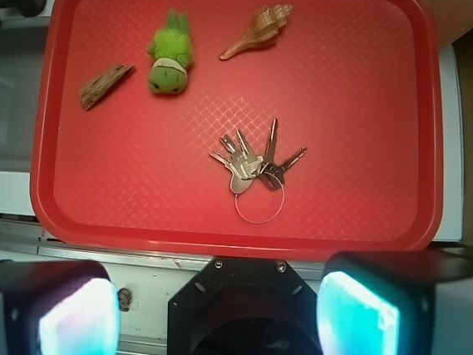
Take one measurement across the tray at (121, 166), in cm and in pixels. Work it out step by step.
Real size ≈ 40.7 cm
Opposite edges: (37, 117), (440, 117)
Size in pixels = 440 - 37 = 403 px
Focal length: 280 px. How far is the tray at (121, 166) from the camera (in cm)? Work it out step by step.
Depth = focal length * real size / size in pixels = 280 * 40.7 / 403 = 28.3 cm
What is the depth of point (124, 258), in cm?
27.1
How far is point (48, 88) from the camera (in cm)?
27.0
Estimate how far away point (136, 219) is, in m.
0.273
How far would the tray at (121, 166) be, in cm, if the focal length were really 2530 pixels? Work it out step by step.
Depth = focal length * real size / size in pixels = 2530 * 40.7 / 403 = 255.5 cm
